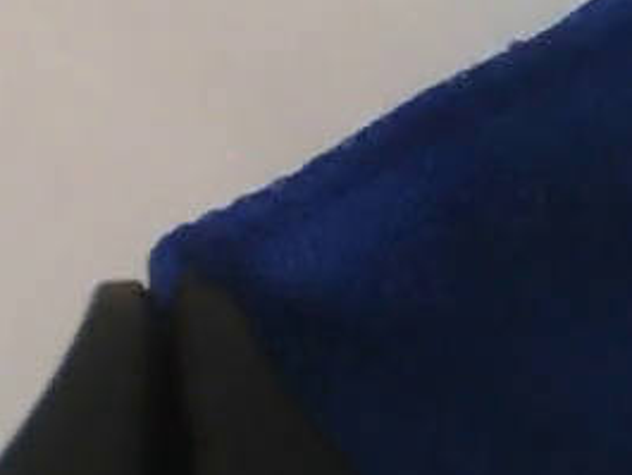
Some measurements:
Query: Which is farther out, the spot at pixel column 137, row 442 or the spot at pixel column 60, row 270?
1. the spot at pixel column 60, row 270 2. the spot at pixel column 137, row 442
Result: 1.
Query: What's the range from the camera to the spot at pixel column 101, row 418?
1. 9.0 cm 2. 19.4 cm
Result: 1.
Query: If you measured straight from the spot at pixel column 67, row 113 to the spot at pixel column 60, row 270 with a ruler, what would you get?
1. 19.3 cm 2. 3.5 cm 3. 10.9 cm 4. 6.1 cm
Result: 4.
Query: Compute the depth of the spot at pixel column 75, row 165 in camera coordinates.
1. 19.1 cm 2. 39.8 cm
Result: 2.
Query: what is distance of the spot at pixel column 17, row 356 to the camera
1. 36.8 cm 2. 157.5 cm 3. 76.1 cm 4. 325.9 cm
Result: 1.
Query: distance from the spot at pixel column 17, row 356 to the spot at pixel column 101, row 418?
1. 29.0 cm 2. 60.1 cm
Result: 1.
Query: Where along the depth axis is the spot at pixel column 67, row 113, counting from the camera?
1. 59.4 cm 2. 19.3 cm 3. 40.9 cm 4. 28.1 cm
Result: 3.
